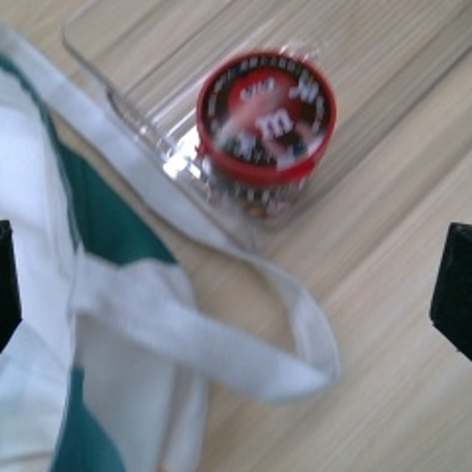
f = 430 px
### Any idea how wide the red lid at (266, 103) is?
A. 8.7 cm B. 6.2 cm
B. 6.2 cm

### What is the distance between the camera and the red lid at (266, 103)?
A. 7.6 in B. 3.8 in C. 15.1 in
A. 7.6 in

